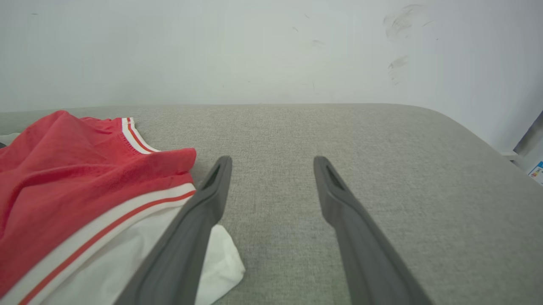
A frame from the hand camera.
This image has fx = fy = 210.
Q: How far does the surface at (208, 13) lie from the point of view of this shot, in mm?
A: 443 mm
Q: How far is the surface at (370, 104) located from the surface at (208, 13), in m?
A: 0.386 m
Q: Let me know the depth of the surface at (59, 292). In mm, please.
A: 100 mm
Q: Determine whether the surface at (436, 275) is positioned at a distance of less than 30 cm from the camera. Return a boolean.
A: True
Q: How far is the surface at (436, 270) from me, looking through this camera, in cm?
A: 13.6 cm
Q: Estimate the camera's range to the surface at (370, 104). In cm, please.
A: 37.4 cm
